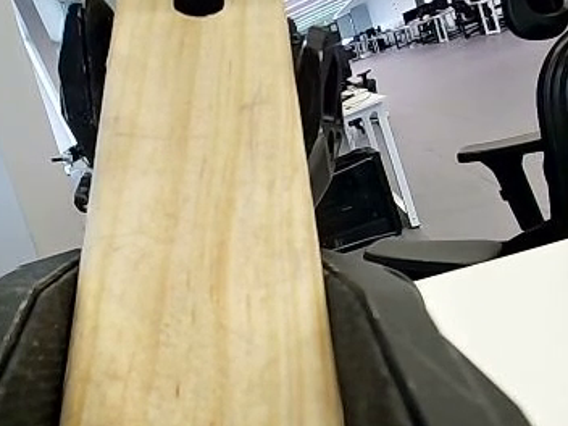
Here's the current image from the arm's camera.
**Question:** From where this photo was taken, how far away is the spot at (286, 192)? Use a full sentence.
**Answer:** The spot at (286, 192) is at a depth of 8.9cm.

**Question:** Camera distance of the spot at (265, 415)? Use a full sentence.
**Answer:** The spot at (265, 415) appears at a camera distance of 6.9cm.

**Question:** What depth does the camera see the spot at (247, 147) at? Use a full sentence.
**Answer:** The estimated depth of the spot at (247, 147) from the camera is 9.5cm.

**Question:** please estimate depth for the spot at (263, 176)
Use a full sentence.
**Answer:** Relative to the camera, the spot at (263, 176) sits at a depth of 9.1cm.

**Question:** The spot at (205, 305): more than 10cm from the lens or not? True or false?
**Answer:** false

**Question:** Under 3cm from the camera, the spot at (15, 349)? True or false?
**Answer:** false

